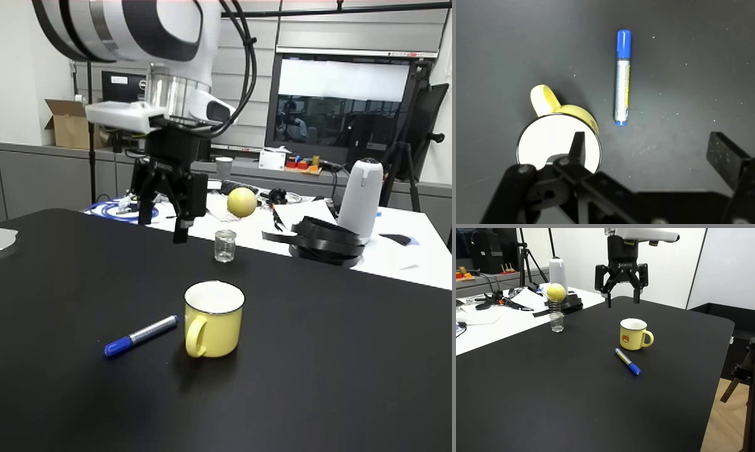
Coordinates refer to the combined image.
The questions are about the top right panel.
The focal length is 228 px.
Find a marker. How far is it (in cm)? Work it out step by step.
Pixel: (622, 84)
Edges: (620, 125), (624, 29)
Span in pixels = √((624 − 620)² + (125 − 29)²) = 96 px
True span ≈ 12.9 cm
Depth = focal length × true span / span in pixels = 228 × 12.9 / 96 = 30.6 cm
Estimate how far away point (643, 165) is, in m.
0.35
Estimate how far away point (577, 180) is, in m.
0.10
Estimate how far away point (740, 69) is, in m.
0.32
